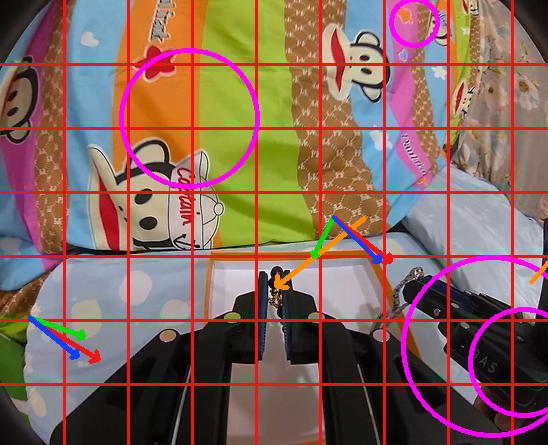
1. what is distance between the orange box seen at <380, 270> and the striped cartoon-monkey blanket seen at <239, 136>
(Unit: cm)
26.2 cm
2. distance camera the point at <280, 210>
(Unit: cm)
31.2 cm
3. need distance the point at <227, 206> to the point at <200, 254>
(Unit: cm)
8.5 cm
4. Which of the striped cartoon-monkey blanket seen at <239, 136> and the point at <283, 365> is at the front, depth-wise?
the point at <283, 365>
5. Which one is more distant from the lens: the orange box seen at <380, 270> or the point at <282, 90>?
the point at <282, 90>
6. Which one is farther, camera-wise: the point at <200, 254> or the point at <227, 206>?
the point at <227, 206>
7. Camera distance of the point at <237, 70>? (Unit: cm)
26.5 cm
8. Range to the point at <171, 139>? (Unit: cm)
25.3 cm
